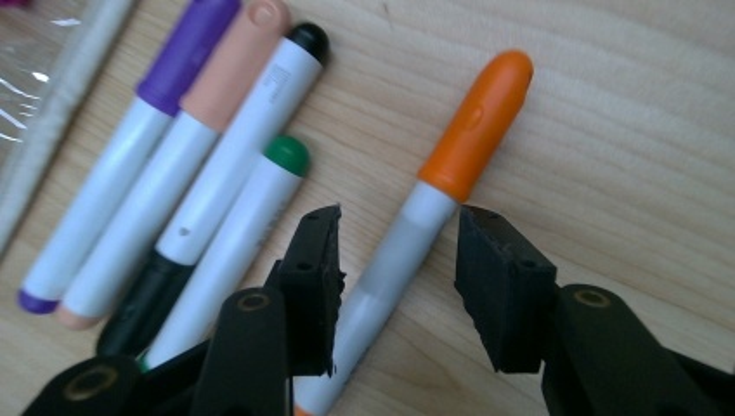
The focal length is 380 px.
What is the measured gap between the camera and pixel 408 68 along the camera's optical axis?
0.13m

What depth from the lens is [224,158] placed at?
4.81 inches

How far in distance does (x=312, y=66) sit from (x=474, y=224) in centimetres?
7.4

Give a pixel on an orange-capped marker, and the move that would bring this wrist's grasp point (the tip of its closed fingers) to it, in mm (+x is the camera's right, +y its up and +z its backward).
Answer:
(472,130), offset (22, 29, 1)

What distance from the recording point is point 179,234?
123 millimetres

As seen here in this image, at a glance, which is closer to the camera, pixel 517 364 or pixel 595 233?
pixel 517 364

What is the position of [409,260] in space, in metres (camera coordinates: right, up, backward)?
(0.013, -0.016, -0.114)

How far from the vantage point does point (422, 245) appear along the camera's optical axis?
11.4 centimetres

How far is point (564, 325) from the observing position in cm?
6.3

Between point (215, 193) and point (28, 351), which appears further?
point (28, 351)

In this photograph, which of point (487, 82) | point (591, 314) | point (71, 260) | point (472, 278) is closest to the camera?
point (591, 314)

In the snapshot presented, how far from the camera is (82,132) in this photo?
14.4 cm

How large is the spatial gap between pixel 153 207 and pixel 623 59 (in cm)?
15.9

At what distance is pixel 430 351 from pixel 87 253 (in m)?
0.12

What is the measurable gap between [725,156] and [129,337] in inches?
7.83

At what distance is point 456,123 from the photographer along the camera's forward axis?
0.11 meters

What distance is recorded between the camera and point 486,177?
0.406 ft

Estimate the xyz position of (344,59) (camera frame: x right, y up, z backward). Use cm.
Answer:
(-0.8, 5.1, -13.0)
